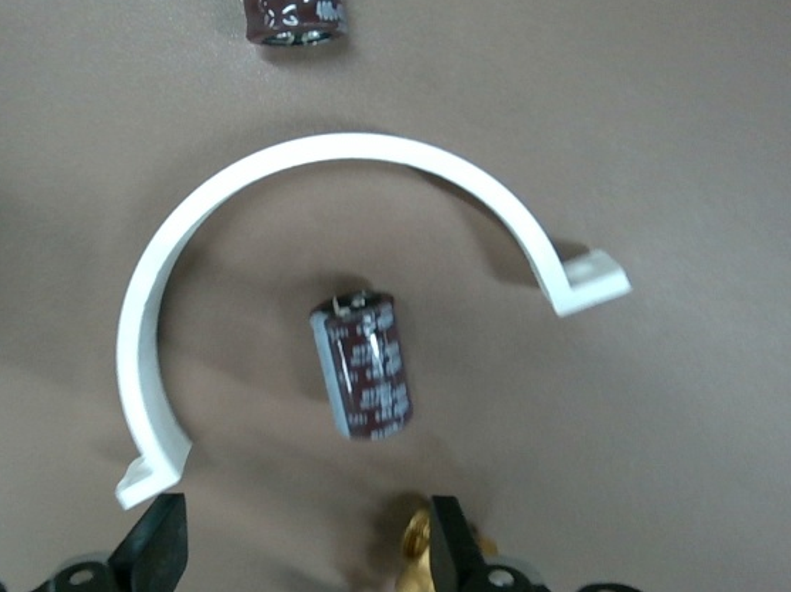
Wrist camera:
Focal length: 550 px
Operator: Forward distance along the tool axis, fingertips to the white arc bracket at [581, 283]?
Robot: 29 mm
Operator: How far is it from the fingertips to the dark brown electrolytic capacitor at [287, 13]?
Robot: 150 mm
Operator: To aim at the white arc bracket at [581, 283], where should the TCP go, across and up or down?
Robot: right: 92 mm / up: 75 mm
